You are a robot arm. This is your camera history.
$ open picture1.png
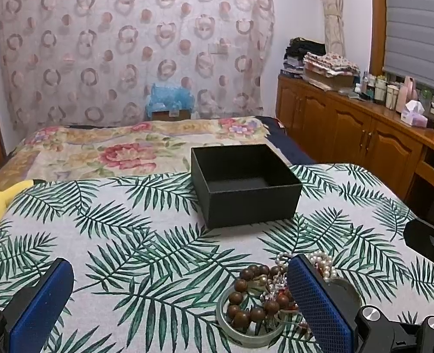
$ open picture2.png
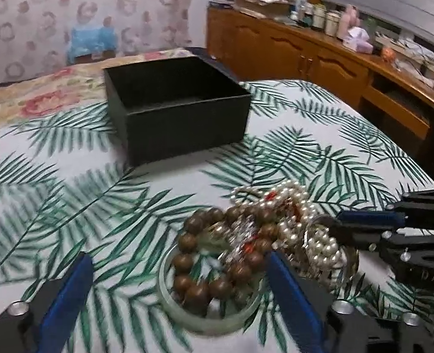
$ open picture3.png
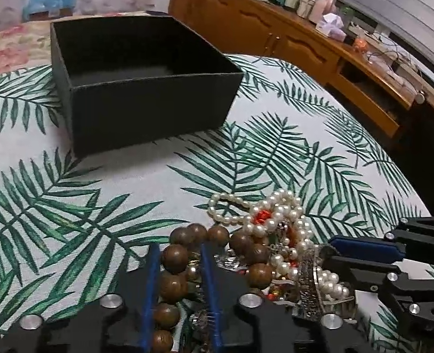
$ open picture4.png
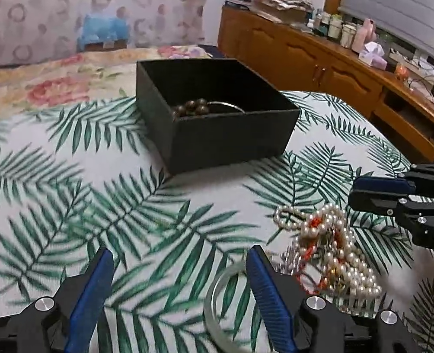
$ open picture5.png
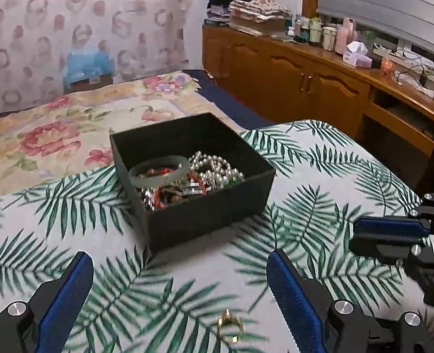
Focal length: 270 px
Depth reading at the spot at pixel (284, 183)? About 32 cm
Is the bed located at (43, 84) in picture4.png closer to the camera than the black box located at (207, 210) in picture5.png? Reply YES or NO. NO
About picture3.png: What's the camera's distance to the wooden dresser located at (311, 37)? About 115 cm
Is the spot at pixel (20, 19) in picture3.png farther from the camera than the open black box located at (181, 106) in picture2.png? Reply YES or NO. YES
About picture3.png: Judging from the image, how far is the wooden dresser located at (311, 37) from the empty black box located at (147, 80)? About 130 cm
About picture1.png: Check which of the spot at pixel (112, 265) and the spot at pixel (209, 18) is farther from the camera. The spot at pixel (209, 18)
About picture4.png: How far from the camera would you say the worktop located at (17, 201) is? About 17 cm
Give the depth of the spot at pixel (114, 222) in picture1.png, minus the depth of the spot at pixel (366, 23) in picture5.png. -98 cm
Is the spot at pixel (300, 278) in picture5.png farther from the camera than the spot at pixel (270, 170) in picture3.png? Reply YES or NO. NO
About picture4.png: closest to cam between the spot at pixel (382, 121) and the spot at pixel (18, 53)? The spot at pixel (382, 121)
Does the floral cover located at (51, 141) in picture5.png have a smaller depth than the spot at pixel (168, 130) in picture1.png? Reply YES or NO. YES
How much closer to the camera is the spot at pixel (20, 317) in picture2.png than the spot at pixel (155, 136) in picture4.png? 19 cm
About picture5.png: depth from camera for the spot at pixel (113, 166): About 32 cm
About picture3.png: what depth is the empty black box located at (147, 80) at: About 15 cm
